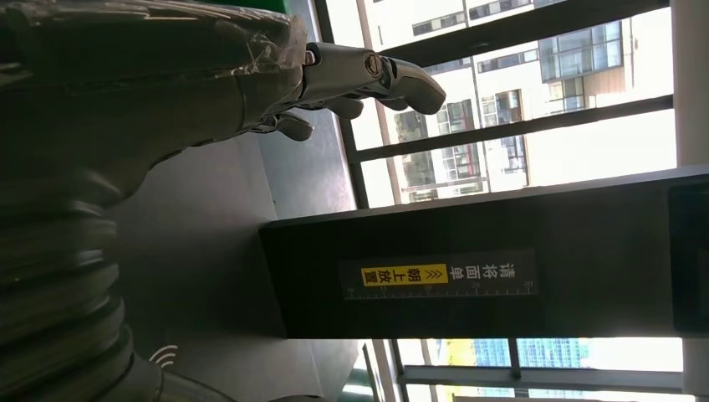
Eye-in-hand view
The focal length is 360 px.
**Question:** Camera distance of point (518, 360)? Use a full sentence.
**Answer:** The camera is separated from point (518, 360) by 2.29 metres.

